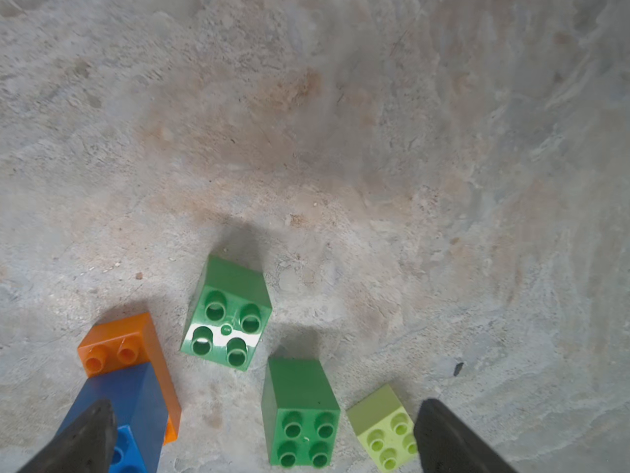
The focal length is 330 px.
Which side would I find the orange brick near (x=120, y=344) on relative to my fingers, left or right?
left
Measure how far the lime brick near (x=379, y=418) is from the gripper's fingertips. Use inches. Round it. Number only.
5
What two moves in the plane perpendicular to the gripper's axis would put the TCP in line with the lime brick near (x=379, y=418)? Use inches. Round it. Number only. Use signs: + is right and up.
[3, -4]
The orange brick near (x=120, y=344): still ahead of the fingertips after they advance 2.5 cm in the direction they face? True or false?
True.
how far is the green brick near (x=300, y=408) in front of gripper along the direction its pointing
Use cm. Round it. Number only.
4
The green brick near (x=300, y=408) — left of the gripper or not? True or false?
False.
